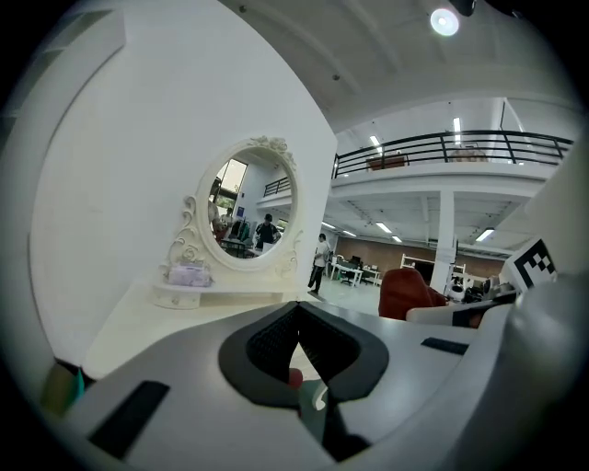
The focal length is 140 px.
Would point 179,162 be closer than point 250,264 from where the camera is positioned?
Yes

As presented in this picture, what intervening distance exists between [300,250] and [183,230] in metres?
0.607

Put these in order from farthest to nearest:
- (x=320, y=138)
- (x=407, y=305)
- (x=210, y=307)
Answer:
1. (x=320, y=138)
2. (x=210, y=307)
3. (x=407, y=305)

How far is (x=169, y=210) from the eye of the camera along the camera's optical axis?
41.4 centimetres

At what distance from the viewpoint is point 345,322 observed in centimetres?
7.1

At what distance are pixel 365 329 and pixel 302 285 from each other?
0.869m

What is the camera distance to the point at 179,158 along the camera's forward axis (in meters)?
0.410

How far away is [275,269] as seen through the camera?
732 mm

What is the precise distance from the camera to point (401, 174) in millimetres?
1987

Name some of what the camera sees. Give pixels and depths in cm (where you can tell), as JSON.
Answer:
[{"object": "cloth", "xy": [405, 292], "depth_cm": 14.9}, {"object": "mirror", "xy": [246, 207]}]

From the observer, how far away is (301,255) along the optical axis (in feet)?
2.761

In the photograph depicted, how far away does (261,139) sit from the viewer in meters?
0.585

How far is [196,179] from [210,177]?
0.184ft

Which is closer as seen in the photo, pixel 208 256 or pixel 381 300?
pixel 381 300

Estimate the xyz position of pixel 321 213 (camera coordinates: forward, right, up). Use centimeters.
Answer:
(96.3, 17.8, 13.7)

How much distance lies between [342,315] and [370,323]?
0.059ft

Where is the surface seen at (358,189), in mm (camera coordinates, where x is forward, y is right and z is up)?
(2749, 1322, 925)

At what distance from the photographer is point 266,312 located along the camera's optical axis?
0.285 ft
